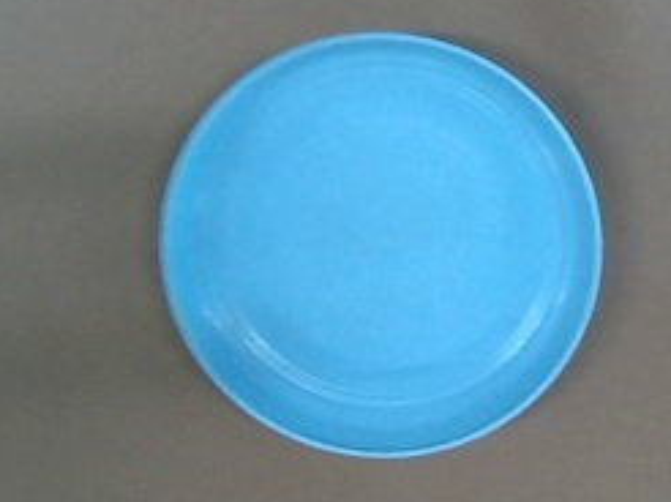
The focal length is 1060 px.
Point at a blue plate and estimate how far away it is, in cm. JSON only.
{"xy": [380, 244], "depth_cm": 49.2}
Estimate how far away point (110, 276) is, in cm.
50.0
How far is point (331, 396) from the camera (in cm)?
50.2
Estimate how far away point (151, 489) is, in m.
0.522
